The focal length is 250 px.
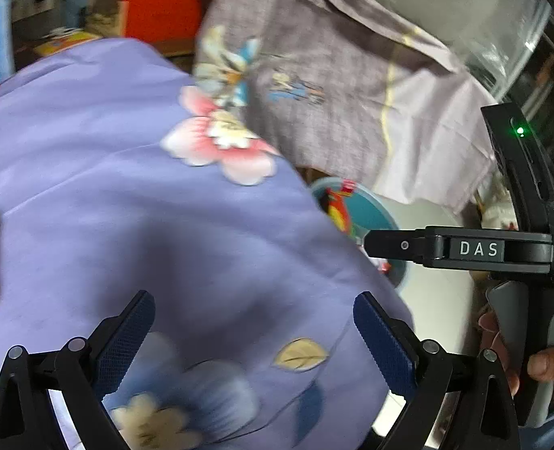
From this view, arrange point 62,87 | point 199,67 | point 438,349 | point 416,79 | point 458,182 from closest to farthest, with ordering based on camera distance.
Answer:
point 438,349 < point 62,87 < point 199,67 < point 416,79 < point 458,182

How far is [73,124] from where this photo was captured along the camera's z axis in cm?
20.3

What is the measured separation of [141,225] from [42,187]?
0.411 ft

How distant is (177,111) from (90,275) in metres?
0.205

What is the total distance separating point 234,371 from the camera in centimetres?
15.9

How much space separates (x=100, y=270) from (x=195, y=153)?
15.7 cm

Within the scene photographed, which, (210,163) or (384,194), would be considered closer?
(210,163)

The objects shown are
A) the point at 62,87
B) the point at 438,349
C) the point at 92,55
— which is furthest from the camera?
the point at 92,55

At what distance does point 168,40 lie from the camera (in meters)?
0.404

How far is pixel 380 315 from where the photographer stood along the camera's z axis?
90 mm

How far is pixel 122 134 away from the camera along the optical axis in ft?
0.738

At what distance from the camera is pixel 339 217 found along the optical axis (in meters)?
0.422

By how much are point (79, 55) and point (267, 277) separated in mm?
424

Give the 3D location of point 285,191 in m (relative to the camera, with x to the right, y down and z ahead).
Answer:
(0.010, -0.037, 0.269)

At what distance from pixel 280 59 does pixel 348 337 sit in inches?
22.70

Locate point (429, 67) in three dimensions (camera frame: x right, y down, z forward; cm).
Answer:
(43.7, -43.1, 48.5)

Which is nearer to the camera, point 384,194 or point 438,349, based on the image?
point 438,349

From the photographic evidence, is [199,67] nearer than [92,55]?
No

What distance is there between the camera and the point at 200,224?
0.214 m

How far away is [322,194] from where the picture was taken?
1.428ft

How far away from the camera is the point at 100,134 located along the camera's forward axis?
0.703 feet

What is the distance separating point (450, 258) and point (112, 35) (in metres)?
0.639

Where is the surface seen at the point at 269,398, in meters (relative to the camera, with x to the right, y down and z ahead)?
(-0.002, 0.133, 0.156)
